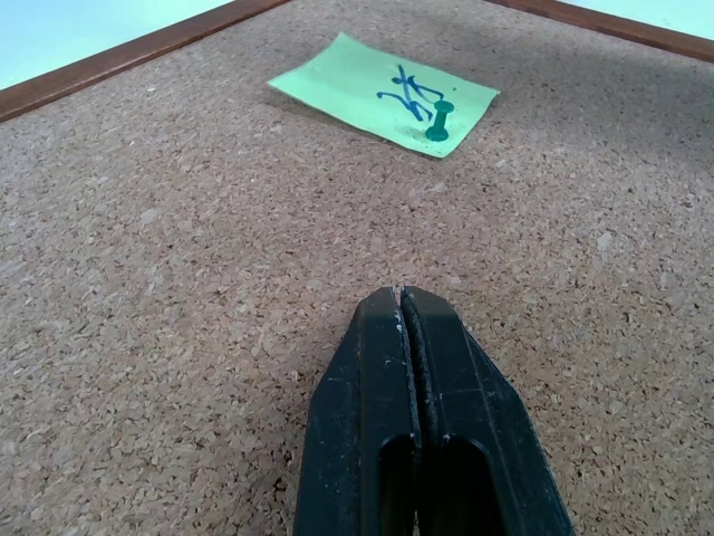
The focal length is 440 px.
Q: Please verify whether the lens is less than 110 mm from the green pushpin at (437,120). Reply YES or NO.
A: NO
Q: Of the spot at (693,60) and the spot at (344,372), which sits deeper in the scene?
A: the spot at (693,60)
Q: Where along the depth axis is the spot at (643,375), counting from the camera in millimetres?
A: 99 mm
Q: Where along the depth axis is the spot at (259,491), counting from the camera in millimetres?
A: 82 mm
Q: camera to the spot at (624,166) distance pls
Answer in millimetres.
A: 145 mm
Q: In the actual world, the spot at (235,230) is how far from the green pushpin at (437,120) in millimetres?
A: 82 mm
